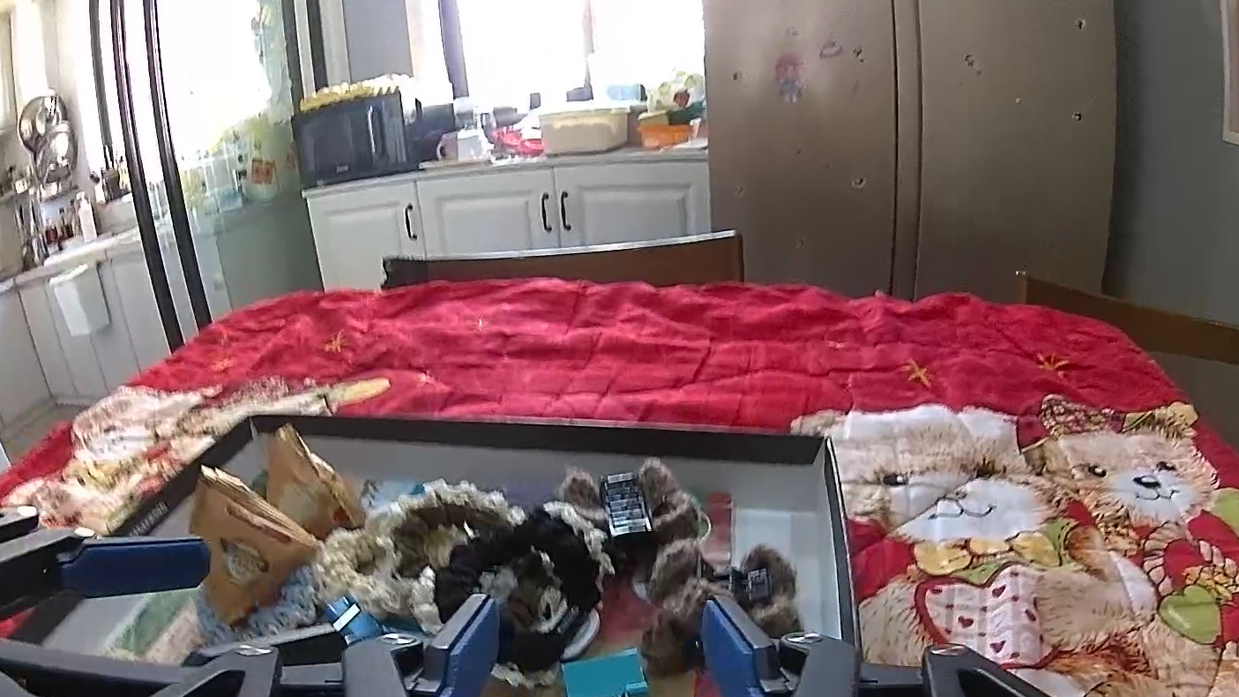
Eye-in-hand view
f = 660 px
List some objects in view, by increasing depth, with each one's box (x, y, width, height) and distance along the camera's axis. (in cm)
brown fluffy scrunchie: [639, 542, 163, 134], 21.8 cm
brown paper packet: [190, 468, 127, 157], 23.0 cm
cream knitted scrunchie: [313, 480, 211, 153], 23.6 cm
black scrunchie: [435, 508, 166, 165], 23.8 cm
brown fluffy scrunchie: [559, 459, 145, 114], 24.5 cm
brown paper packet: [267, 424, 98, 116], 28.5 cm
wooden chair: [384, 231, 360, 59], 71.8 cm
white plastic container: [539, 102, 92, 53], 174.0 cm
orange basket: [638, 123, 53, 26], 175.6 cm
black microwave: [293, 91, 125, 97], 182.7 cm
white plastic container: [49, 265, 61, 72], 210.8 cm

